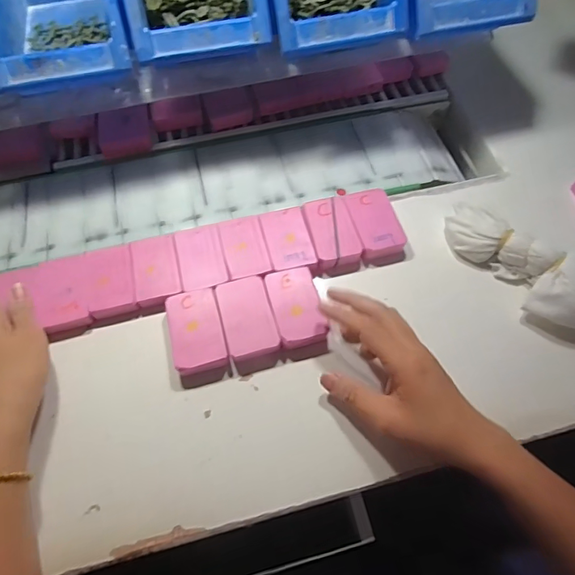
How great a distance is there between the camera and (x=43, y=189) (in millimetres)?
460

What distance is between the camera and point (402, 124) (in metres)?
0.512

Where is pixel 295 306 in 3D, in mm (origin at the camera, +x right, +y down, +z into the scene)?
(7, 16, 395)

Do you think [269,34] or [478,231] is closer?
[269,34]

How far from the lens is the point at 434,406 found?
328mm

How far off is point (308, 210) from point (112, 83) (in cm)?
22.6

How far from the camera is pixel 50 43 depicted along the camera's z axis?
16.08 inches

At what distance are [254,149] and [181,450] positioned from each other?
32.5cm

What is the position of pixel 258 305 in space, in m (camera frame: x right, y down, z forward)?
(-0.027, 0.016, 0.395)

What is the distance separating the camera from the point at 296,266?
1.353 feet

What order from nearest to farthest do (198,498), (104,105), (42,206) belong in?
(198,498), (104,105), (42,206)

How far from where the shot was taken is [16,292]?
38.0 cm

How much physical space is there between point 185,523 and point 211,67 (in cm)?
40.2

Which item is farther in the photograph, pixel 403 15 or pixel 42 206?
pixel 42 206

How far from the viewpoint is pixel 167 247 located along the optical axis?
0.417 metres

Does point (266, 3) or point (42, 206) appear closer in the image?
point (266, 3)

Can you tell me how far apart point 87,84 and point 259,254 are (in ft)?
0.755

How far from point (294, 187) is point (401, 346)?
0.716 feet

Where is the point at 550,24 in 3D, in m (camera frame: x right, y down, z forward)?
(0.360, -0.362, 0.576)

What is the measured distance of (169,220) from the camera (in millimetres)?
443

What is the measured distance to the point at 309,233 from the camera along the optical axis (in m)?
0.427

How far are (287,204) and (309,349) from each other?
0.156 m

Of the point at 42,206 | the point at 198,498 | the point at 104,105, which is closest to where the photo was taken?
the point at 198,498
